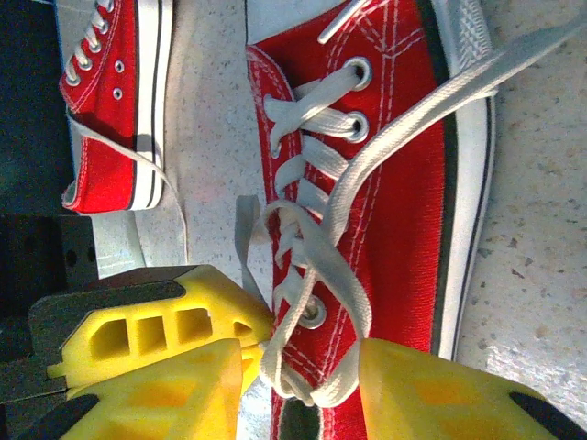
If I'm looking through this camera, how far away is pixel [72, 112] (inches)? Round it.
About 11in.
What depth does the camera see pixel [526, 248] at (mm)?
Approximately 115mm.
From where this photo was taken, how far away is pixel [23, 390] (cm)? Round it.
The depth is 10cm.
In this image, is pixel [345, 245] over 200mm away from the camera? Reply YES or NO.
NO
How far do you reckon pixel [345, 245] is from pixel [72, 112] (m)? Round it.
Just about 0.26m.
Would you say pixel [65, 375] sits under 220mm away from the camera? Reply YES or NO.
YES
